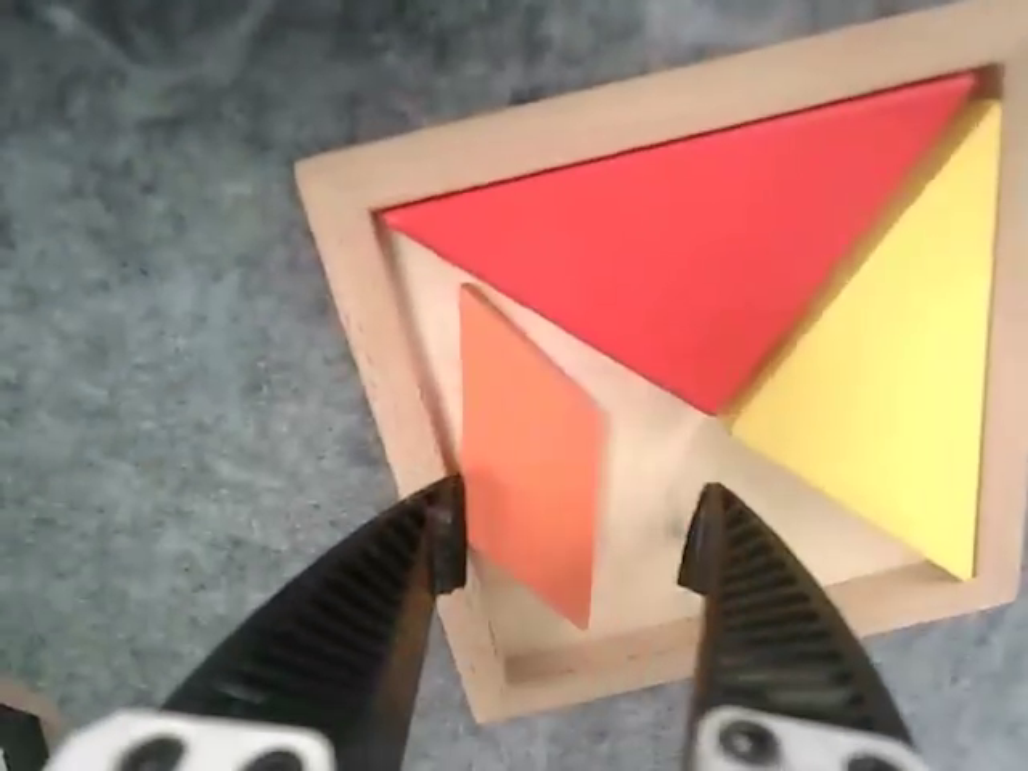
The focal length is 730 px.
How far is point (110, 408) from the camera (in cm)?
13.5
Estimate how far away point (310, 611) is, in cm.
9.3
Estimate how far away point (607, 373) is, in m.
0.14
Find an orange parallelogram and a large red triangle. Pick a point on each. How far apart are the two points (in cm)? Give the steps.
Orange parallelogram: at (530, 466), depth ≈ 14.3 cm
Large red triangle: at (691, 257), depth ≈ 12.8 cm
Difference in the image plane ≈ 4.7 cm
Depth difference = 14.3 - 12.8 = 1.5 cm
Straight-line distance = √(difference in the image plane² + depth difference²) = √(4.7² + 1.5²) = 4.9 cm
